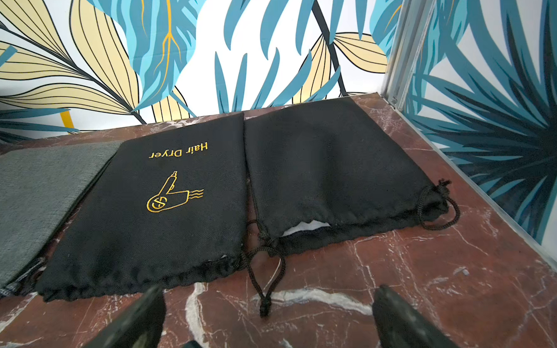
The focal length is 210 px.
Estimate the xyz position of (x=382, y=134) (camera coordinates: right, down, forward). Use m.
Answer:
(0.140, -0.050, 0.295)

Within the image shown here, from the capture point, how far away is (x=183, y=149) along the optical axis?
0.319m

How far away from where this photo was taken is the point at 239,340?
0.161m

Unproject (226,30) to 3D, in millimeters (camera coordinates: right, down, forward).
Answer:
(-91, -234, 366)

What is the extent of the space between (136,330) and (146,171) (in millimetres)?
266

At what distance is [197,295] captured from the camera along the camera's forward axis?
0.607ft

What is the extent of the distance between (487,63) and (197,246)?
0.402 m

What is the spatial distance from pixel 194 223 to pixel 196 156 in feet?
0.378

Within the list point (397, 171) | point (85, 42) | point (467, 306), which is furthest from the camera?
point (85, 42)

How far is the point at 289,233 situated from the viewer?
194 millimetres

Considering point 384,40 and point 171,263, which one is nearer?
point 171,263

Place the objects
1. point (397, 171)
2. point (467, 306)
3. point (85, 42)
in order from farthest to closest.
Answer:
point (85, 42)
point (397, 171)
point (467, 306)

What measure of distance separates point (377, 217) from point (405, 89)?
0.338 meters

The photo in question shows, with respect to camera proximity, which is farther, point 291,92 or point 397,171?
point 291,92

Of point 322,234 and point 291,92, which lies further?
point 291,92

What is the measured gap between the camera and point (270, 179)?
25.2cm

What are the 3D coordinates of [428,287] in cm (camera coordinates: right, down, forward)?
(12.4, 8.8, 18.2)

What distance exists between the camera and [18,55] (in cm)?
34.4

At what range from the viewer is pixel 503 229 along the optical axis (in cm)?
21.4

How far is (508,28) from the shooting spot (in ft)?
0.841

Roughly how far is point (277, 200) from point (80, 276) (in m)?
0.192

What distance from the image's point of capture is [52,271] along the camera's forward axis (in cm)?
17.5

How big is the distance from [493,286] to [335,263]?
0.123 m
